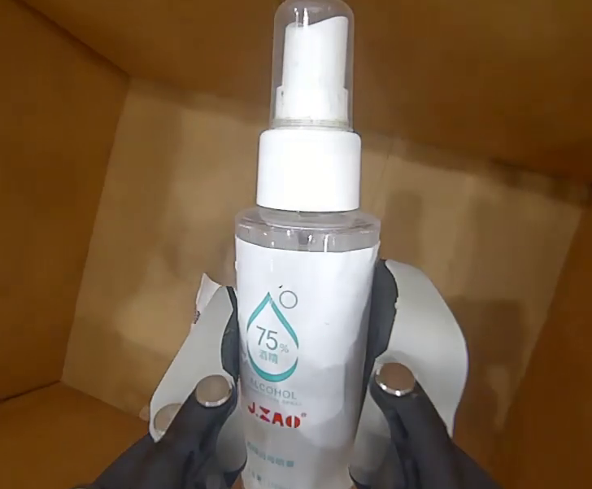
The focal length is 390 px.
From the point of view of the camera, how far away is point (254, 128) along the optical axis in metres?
0.242

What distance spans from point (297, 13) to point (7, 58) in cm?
17.4

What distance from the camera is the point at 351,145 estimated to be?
93 millimetres

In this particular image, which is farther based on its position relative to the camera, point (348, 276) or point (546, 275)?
point (546, 275)

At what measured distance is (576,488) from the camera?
124mm

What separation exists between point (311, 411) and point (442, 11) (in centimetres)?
11.4

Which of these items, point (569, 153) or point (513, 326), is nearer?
point (569, 153)

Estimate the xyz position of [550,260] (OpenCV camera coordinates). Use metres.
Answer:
(0.134, 0.008, 0.200)

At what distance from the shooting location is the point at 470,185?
0.695ft

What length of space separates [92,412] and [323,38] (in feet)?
0.867

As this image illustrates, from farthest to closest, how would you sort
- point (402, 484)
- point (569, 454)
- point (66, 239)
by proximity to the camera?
point (66, 239)
point (569, 454)
point (402, 484)

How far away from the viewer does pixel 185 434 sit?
0.243 feet

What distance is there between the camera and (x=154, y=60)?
221mm

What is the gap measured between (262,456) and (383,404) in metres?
0.051

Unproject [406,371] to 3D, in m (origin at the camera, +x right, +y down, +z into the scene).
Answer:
(0.021, 0.025, 0.075)

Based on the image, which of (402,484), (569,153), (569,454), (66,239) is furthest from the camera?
(66,239)

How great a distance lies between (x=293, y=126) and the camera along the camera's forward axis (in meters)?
0.092

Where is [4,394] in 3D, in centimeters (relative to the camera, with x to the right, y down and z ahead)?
(-18.0, 9.1, 22.9)

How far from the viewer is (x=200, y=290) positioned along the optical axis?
24.5 centimetres

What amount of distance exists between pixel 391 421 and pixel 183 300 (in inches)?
7.92

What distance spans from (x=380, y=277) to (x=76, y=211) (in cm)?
22.0

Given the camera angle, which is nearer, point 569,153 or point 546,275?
point 569,153

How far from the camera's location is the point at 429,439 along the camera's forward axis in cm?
6.6
